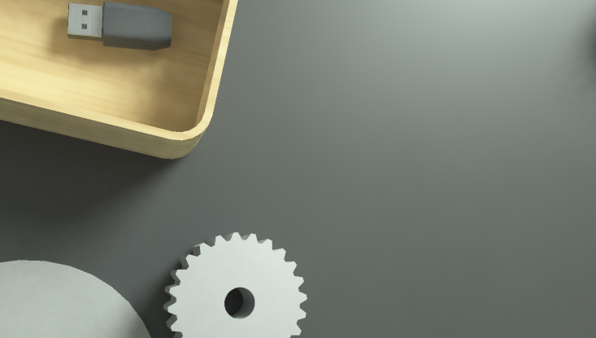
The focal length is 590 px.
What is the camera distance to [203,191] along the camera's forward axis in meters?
0.23

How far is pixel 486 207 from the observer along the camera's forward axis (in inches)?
10.38

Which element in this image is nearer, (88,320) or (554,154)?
(88,320)

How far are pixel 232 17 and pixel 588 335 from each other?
0.684 feet

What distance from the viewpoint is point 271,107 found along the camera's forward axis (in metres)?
0.24

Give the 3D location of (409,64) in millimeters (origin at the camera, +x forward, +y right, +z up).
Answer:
(264, 49, 46)

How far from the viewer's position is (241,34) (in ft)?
0.80

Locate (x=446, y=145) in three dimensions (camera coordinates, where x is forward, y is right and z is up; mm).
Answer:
(263, 66, 10)

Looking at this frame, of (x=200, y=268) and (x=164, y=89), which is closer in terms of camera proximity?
(x=200, y=268)

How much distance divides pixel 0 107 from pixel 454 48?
190 millimetres

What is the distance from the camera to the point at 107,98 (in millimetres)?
221

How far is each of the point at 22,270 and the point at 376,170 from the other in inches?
5.54

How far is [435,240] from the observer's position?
254mm

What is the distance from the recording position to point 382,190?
250mm

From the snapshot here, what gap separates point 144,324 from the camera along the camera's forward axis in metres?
0.21

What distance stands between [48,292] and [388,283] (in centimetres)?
12.9
